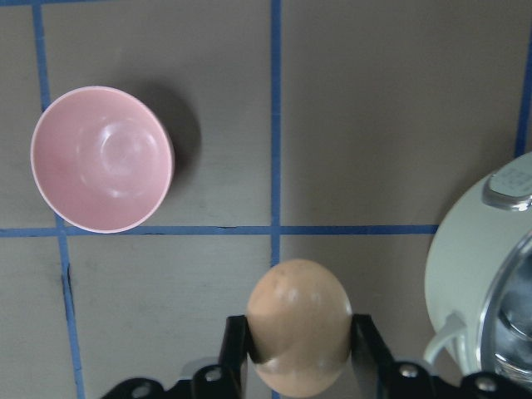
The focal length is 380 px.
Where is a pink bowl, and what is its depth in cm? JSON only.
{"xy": [102, 150], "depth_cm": 40.5}
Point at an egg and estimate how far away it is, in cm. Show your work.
Pixel: (300, 313)
Opposite edges: (249, 328), (350, 328)
Span in pixels = 350 − 249 = 101 px
Physical span ≈ 4.0 cm
Distance from the camera = focal length × physical span ÷ span in pixels = 380 × 4.0 ÷ 101 = 15.0 cm
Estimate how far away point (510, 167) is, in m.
0.30
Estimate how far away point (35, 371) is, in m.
0.47
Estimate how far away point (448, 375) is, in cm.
42.9
